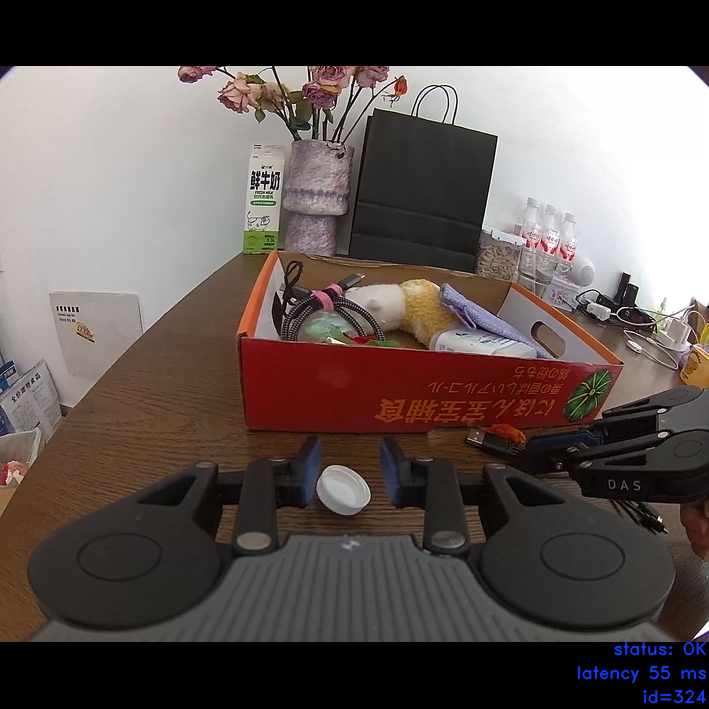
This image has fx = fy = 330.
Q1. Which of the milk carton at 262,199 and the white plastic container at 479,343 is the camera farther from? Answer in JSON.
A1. {"answer": "milk carton"}

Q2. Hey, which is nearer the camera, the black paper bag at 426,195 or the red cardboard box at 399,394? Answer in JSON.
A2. {"answer": "red cardboard box"}

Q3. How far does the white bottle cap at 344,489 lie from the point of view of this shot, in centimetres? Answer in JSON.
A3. {"answer_cm": 17.2}

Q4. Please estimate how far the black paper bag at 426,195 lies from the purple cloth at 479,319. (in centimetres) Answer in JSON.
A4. {"answer_cm": 40.3}

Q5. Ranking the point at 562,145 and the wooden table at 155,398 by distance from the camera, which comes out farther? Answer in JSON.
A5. {"answer": "point at 562,145"}

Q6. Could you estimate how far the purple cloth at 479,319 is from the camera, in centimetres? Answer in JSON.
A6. {"answer_cm": 28.6}

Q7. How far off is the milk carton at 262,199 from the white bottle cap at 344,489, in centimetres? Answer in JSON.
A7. {"answer_cm": 59.5}

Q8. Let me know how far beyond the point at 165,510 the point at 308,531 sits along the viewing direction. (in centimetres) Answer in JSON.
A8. {"answer_cm": 9.7}

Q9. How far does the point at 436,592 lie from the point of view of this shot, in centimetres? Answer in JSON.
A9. {"answer_cm": 4.4}

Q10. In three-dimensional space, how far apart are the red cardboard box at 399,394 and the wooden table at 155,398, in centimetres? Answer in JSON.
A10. {"answer_cm": 18.6}

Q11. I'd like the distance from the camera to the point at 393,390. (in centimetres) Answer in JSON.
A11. {"answer_cm": 20.6}

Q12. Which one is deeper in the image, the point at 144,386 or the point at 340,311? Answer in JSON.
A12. {"answer": "point at 340,311"}

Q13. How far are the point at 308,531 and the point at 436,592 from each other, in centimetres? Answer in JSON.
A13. {"answer_cm": 13.2}

